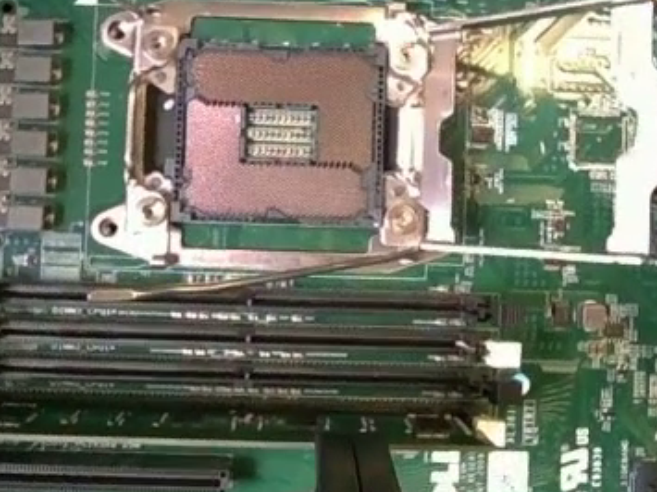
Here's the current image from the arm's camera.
If I drew a straight line from the spot at pixel <145, 174> to the spot at pixel <332, 54>, how long would it be (cm)?
Approximately 6 centimetres.
If I drew a straight line from the spot at pixel <326, 228> to the spot at pixel <36, 145>, how long would it be (cm)?
Approximately 8 centimetres.
If I drew a straight line from the spot at pixel <150, 54> to the spot at pixel <130, 45>, how long would it be (cm)?
Approximately 1 centimetre.
Check: the spot at pixel <145, 174> nearer than 10 centimetres to camera? (yes/no)
No.
what is distance of the spot at pixel <332, 54> to the camera
Use cm.
Approximately 20 centimetres.
what depth is the spot at pixel <150, 54> at
Use cm.
Approximately 20 centimetres.
Distance of the spot at pixel <36, 145> from the lens (cm)?
Approximately 20 centimetres.
